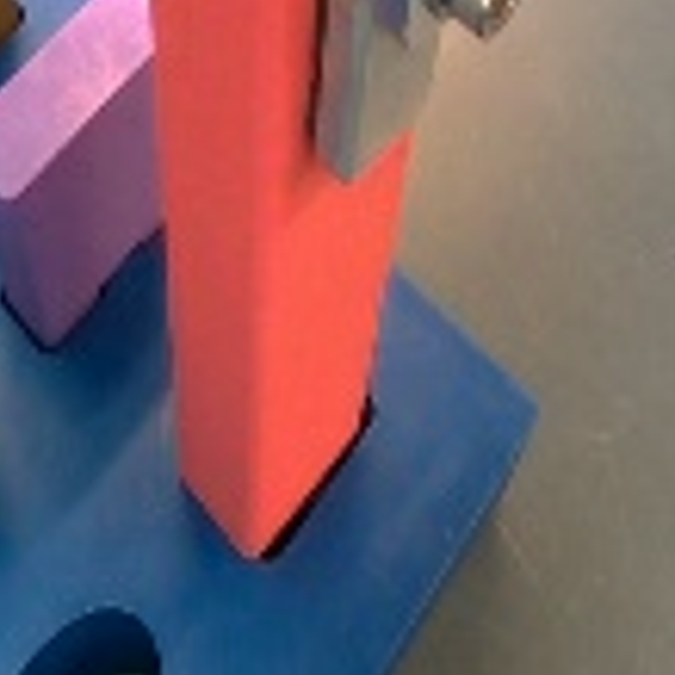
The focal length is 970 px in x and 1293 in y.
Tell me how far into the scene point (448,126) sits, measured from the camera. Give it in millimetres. 345 mm.
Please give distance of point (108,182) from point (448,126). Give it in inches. 5.9 in.
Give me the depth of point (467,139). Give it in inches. 13.5 in.
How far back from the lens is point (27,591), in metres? 0.227 m.
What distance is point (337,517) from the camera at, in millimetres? 240 mm.
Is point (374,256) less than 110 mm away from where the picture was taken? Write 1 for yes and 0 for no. 0
